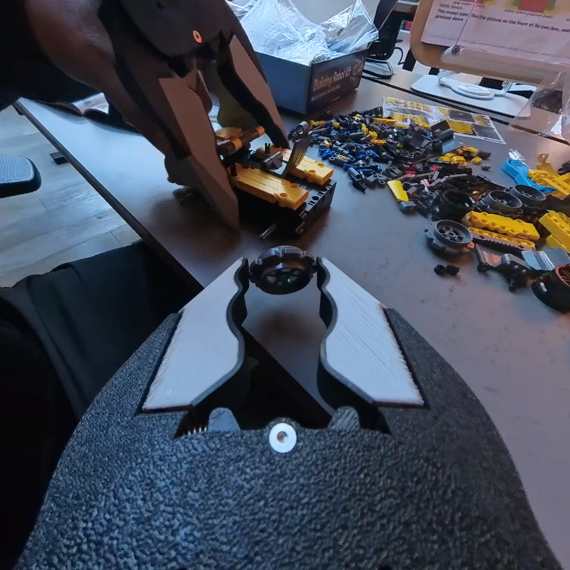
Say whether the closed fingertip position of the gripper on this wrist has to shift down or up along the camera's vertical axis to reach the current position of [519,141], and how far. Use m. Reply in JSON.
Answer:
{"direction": "up", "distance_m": 0.211}

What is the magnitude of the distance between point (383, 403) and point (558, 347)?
185 millimetres

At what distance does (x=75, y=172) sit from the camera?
54.65 inches

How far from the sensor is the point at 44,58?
153 millimetres

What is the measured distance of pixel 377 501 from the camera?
4.3 centimetres

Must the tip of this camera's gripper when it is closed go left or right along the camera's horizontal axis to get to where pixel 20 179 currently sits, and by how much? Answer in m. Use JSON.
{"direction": "left", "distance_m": 0.308}

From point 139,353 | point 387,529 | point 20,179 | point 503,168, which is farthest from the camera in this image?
point 503,168

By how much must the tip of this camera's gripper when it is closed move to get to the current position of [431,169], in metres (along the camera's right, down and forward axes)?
(0.180, -0.126, 0.139)

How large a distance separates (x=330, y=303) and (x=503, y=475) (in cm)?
6.5

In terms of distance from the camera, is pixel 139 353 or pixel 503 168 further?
pixel 503 168

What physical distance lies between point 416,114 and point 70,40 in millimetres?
472

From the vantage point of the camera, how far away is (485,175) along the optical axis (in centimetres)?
30.1

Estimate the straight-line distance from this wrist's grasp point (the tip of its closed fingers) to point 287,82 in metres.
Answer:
0.324

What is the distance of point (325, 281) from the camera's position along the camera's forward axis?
117mm

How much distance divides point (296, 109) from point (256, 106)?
0.189 metres

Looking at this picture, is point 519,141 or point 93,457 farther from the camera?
point 519,141

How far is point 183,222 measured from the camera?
206 mm

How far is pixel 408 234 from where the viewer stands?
8.61 inches

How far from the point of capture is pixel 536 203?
244mm

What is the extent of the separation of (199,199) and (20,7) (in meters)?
0.136

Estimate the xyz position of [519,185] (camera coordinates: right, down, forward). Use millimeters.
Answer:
(256, -108, 261)

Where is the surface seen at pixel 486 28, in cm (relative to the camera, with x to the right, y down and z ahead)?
(31.6, -40.2, 37.4)

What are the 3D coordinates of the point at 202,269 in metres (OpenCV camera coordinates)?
(-0.061, -0.011, 0.176)

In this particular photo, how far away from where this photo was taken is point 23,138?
1587 mm

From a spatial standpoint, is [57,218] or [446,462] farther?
[57,218]

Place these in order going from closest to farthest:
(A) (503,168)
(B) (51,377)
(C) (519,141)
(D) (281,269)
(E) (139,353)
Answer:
(E) (139,353)
(D) (281,269)
(B) (51,377)
(A) (503,168)
(C) (519,141)

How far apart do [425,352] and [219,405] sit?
6.5 centimetres
